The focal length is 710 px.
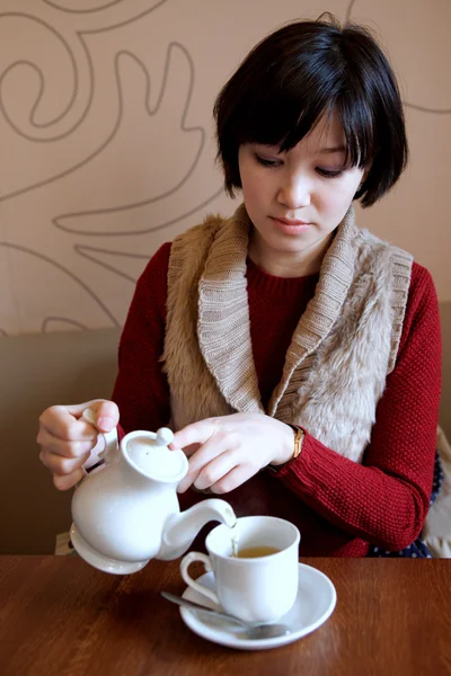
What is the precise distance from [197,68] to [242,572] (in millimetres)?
1027

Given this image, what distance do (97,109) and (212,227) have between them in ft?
1.26

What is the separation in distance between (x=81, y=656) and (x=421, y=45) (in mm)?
1192

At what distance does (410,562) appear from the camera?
0.81m

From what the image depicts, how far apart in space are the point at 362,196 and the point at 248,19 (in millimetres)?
439

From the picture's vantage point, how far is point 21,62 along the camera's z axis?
1379 millimetres

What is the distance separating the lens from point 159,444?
0.69 metres

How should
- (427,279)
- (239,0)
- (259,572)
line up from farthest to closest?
(239,0) > (427,279) > (259,572)

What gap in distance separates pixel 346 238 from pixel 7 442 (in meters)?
0.88

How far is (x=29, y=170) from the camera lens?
4.71 feet

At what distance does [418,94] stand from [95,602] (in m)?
1.09

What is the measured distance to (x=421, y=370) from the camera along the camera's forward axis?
3.56 feet

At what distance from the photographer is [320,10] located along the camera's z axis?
4.37 feet

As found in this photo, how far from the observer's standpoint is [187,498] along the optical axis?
115 centimetres

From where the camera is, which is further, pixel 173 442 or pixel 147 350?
pixel 147 350

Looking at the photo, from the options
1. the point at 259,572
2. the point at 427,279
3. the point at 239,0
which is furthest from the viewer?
the point at 239,0

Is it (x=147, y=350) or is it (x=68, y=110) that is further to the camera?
(x=68, y=110)

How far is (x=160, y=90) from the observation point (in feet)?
4.53

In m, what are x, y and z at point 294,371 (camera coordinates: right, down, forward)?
(0.11, 0.05, 1.07)

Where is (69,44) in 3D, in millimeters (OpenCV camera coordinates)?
(-303, -569, 1371)

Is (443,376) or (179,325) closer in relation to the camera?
(179,325)

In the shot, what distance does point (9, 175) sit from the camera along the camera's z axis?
144 centimetres

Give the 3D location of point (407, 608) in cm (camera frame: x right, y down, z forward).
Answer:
(19, 28, 73)
